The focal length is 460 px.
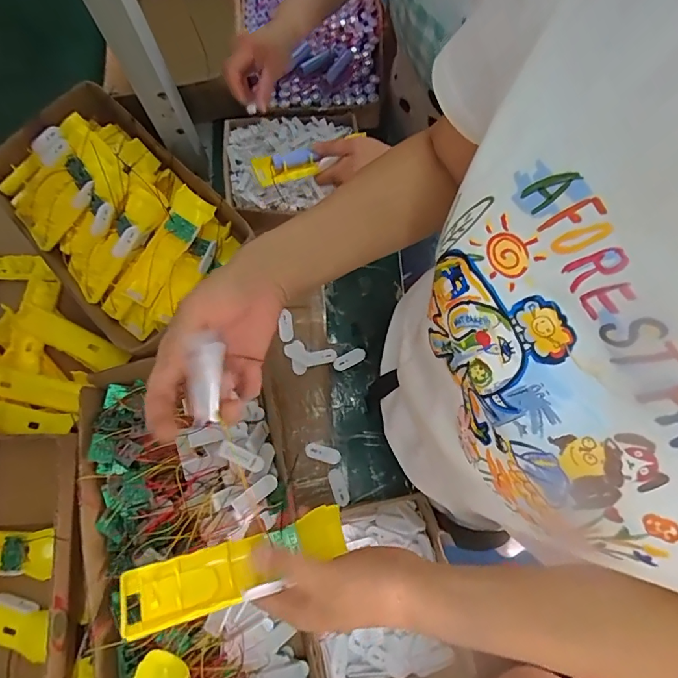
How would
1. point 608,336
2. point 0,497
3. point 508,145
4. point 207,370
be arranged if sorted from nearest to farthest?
point 608,336
point 508,145
point 207,370
point 0,497

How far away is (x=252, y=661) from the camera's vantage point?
513 mm

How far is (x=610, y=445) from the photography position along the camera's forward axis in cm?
20.3

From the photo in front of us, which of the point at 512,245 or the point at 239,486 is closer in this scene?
the point at 512,245

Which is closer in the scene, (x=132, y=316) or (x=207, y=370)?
(x=207, y=370)

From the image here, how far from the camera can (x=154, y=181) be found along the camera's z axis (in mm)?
623

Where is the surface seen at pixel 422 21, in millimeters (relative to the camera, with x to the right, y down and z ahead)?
(86, -329, 472)

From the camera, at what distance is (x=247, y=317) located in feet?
1.086

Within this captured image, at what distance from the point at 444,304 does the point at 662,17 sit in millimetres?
157

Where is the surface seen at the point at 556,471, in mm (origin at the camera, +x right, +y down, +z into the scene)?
(106, 64, 221)

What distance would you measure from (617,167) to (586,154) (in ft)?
0.048

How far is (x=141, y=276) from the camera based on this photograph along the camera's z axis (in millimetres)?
569

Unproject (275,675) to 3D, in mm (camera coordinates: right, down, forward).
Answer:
(-72, 379, 513)

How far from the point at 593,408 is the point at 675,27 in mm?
152

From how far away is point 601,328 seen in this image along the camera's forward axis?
0.668 ft

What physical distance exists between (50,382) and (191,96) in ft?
1.464

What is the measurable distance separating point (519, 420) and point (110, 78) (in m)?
0.702

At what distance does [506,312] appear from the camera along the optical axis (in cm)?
23.9

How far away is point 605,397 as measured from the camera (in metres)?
0.206

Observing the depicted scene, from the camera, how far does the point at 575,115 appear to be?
0.197 metres

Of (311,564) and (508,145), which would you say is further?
(311,564)

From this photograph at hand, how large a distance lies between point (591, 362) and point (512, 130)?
0.383 ft

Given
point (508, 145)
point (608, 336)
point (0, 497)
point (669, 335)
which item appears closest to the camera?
point (669, 335)
